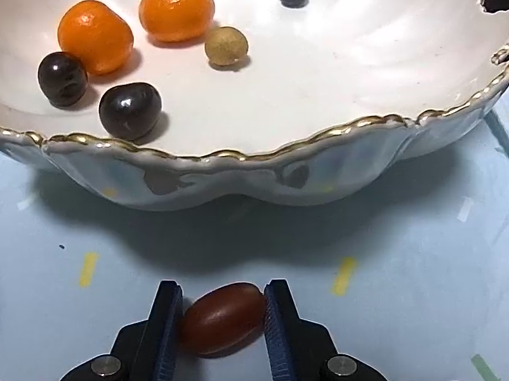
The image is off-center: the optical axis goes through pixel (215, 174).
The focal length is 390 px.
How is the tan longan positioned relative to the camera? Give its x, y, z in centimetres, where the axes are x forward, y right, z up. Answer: (19.3, 0.4, 7.3)
